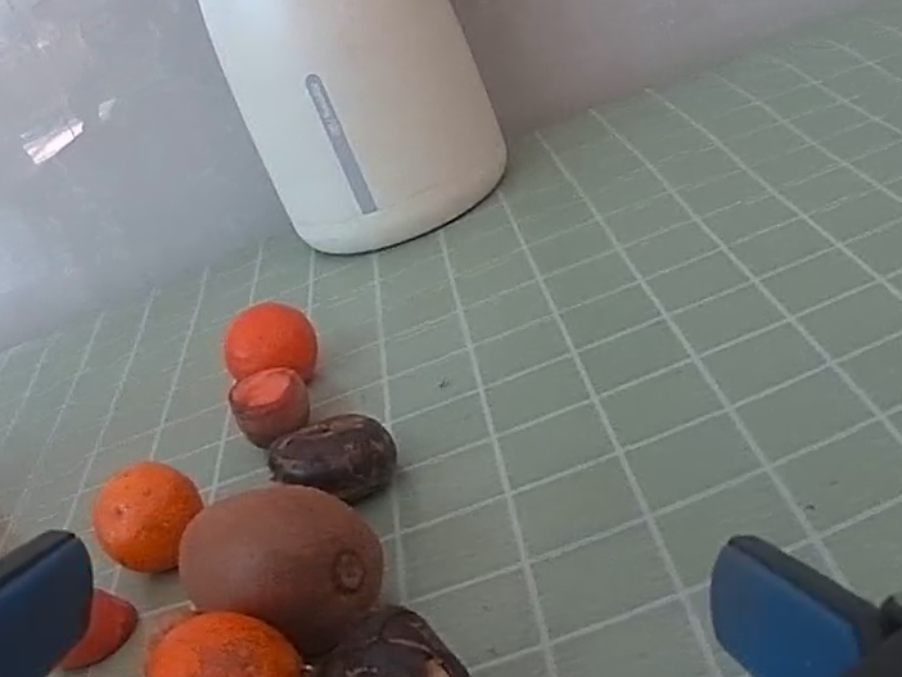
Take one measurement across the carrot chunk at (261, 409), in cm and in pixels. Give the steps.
Real span ~ 3.1 cm
Edges: (234, 423), (308, 387)
Span in pixels = sqrt((308 - 234)**2 + (423 - 387)**2) = 82 px
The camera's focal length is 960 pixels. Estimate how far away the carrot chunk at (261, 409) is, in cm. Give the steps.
Distance = focal length * real span / span in pixels = 960 * 3.1 / 82 = 36.3 cm
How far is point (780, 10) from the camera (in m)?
0.568
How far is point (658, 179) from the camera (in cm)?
44.1
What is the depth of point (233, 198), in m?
0.617
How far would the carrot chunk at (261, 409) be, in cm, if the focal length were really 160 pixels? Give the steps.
Distance = focal length * real span / span in pixels = 160 * 3.1 / 82 = 6.0 cm
